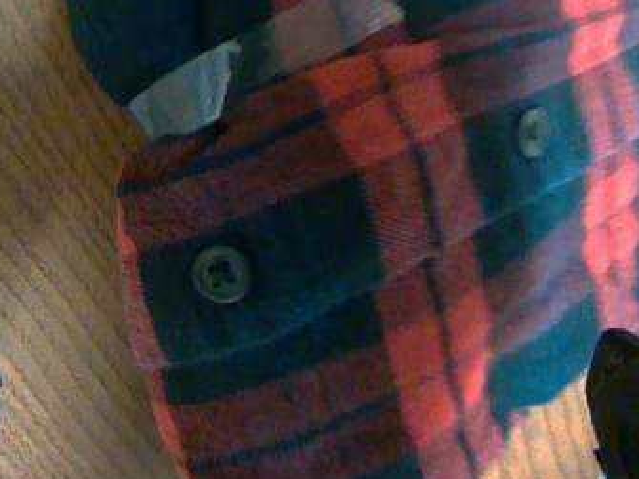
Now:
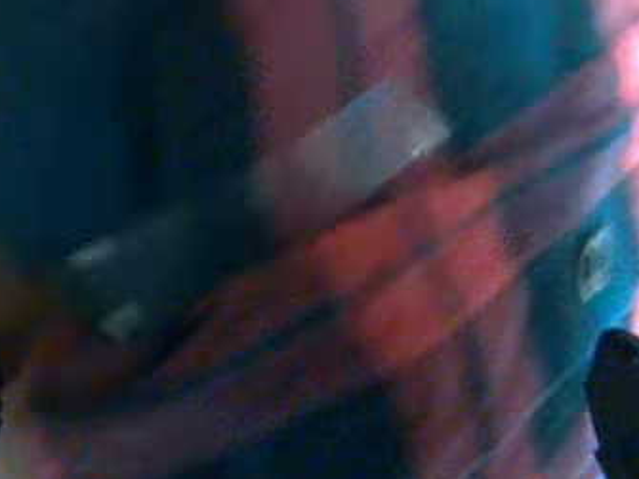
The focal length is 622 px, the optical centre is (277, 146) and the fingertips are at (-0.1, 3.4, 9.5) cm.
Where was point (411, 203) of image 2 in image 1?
[374, 55]
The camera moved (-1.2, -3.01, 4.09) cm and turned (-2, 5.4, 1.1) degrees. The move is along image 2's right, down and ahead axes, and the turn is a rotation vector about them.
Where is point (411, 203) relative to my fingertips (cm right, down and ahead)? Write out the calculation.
In image 1: (374, 55)
Lens distortion: small
With the camera's turn undone = (374, 55) rotated by (2, -5.4, -1.1) degrees = (313, 32)
Parallax in y = 32 − 203 = -171 px
Pixels from centre = 32 − 146 = -114 px
Depth = (focal length × move down − pixels from centre × move ahead) / parallax = (622 × (-3.01) − (-114) × 4.09) / (-171) = (-1872.22 − (-466.26)) / (-171) = -1405.96 / (-171) = 8.2 cm
Right of the camera = (x − centre x) × depth / focal length = (411 − 277) × 8.2 / 622 = 1.8 cm
Down from the camera = (y − centre y) × depth / focal length = (203 − 146) × 8.2 / 622 = 0.8 cm
Offset = (right, down, depth) − fingertips = (1.8, 0.8, 8.2) − (-0.1, 3.4, 9.5) = (1.9, -2.6, -1.3) cm
Between the fingers? no
